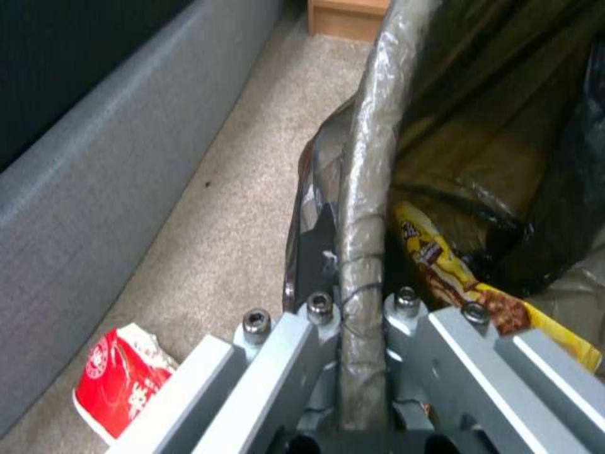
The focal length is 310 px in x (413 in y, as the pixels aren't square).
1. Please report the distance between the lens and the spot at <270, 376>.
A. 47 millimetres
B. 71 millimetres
B
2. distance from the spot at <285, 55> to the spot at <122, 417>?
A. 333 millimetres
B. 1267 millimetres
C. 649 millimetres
C
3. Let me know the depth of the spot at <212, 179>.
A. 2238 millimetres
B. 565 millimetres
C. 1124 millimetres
B
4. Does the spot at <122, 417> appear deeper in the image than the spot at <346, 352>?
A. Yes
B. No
A
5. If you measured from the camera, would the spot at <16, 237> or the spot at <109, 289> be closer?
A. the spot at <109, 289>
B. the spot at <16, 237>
B
